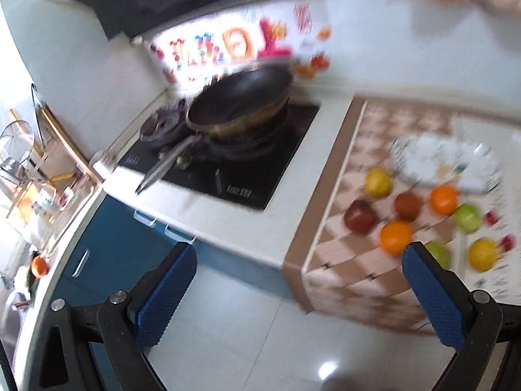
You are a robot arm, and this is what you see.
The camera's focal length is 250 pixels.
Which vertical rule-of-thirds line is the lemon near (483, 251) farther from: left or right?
left
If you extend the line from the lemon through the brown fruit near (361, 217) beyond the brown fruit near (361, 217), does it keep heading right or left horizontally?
left
